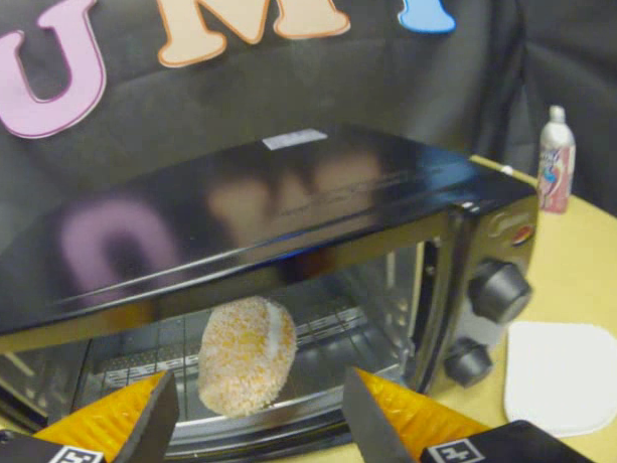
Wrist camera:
[request] The black toaster oven near 256,218 vs pixel 184,333: is the first one farther from the camera? (Y/N)
[reply] N
[request] I'd like the distance from the camera to pixel 281,251.
[reply] 111 millimeters
[request] What's the depth of pixel 457,317 in this frame?
[reply] 153 millimeters
[request] Tell me the distance from the viewpoint to pixel 408,428.
[reply] 87 millimeters
